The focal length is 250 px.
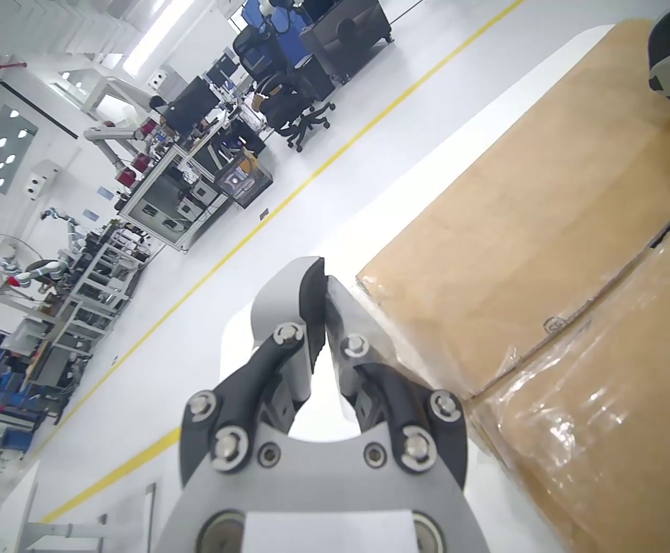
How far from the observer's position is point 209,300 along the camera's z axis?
2.207 meters

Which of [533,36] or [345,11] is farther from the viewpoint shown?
[345,11]

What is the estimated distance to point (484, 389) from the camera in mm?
117

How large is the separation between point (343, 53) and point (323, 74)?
13.28 inches

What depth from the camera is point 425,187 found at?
0.438m

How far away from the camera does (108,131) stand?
8.765 feet

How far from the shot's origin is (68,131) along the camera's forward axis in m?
4.357

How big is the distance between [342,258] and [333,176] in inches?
67.09

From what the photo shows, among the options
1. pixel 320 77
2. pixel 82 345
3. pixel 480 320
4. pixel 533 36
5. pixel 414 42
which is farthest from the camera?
pixel 82 345

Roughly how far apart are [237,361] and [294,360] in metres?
0.496

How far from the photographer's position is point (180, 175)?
3.311 meters

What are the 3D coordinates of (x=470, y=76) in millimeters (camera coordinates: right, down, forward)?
(964, -1353, 1576)

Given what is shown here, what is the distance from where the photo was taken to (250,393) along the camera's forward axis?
7.3cm

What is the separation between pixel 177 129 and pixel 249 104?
209.8 cm

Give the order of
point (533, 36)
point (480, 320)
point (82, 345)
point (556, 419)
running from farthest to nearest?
point (82, 345), point (533, 36), point (480, 320), point (556, 419)

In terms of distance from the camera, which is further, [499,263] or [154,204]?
[154,204]

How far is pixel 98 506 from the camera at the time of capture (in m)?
1.642

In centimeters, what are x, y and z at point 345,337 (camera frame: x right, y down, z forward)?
(0.7, 2.2, 9.5)

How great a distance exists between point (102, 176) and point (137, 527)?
5.871 m

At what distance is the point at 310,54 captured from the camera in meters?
2.942

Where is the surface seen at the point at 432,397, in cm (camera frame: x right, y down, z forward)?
(3.2, 3.6, 7.4)

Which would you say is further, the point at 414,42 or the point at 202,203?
the point at 202,203

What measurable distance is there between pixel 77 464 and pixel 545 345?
3.839 metres
